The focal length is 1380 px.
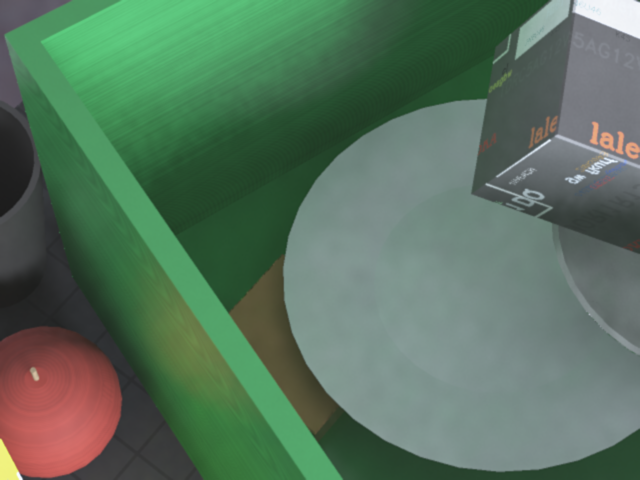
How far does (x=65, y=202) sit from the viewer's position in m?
0.598

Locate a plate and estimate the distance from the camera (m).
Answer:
(448, 308), 0.680 m

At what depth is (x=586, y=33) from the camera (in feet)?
1.751

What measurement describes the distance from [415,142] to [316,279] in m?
0.095

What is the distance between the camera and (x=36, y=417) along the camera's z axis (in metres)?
0.615

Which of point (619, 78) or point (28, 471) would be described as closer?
point (619, 78)

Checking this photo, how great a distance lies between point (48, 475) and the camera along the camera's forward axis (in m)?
0.635

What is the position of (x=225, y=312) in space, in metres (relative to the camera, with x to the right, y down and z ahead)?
(-0.032, 0.025, 0.470)

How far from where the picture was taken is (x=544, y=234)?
69.8cm

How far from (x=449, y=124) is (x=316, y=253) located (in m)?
0.102

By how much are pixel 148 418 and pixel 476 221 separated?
19.2cm

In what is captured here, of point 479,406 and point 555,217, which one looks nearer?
point 555,217

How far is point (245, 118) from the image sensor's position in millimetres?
661

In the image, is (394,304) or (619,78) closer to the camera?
(619,78)

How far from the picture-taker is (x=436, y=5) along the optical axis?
68.5 cm

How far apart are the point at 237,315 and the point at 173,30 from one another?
0.560ft

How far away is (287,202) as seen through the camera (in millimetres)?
733

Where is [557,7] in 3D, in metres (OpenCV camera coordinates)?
(0.094, -0.093, 0.551)
